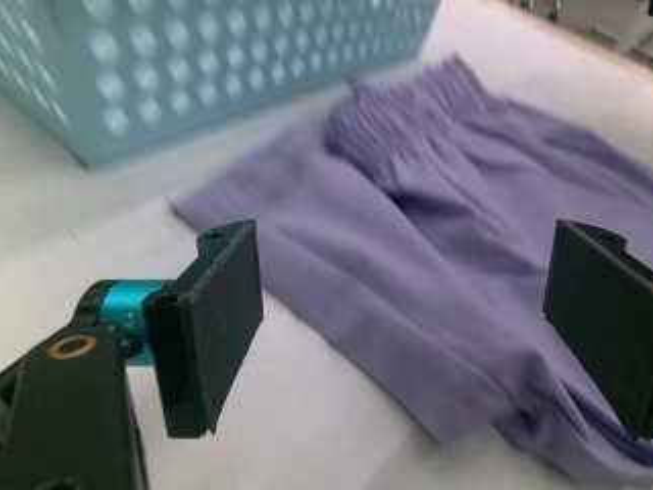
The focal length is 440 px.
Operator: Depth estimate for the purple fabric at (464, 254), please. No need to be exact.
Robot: 0.18 meters.
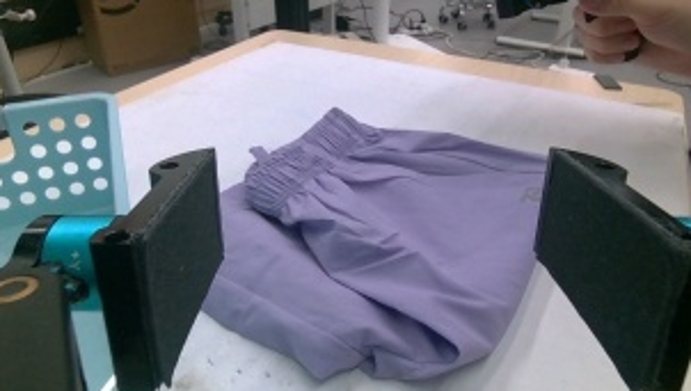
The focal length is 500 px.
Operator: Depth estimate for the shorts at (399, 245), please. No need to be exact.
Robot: 0.28 meters.
